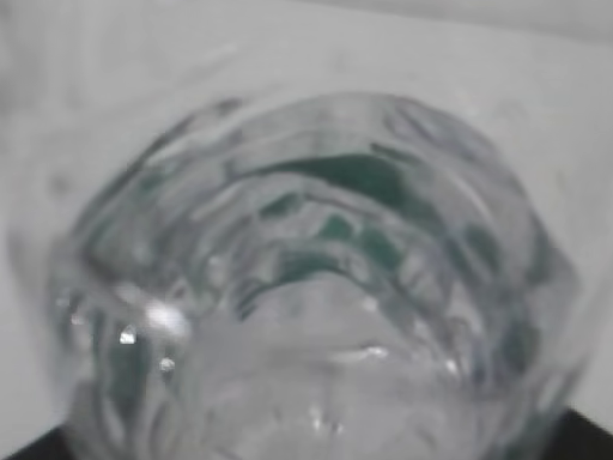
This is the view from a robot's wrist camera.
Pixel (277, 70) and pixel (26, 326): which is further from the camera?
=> Pixel (277, 70)
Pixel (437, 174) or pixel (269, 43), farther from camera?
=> Pixel (269, 43)
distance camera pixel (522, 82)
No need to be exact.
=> 37 cm
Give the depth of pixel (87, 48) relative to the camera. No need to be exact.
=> 40 cm
